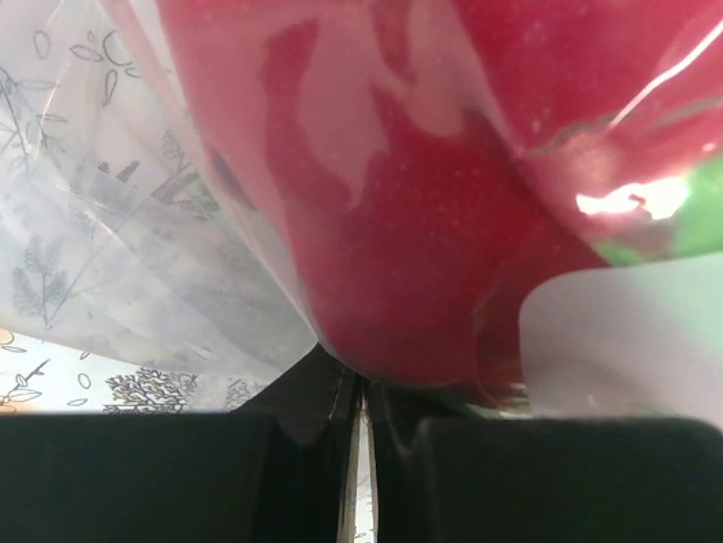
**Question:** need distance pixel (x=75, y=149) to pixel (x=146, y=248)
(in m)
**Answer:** 0.033 m.

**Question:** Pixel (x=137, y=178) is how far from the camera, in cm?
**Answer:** 14.2 cm.

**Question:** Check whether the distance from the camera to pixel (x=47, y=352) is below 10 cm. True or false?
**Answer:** False.

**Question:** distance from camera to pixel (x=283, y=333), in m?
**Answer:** 0.176 m.

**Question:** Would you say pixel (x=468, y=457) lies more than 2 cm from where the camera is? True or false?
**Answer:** True.

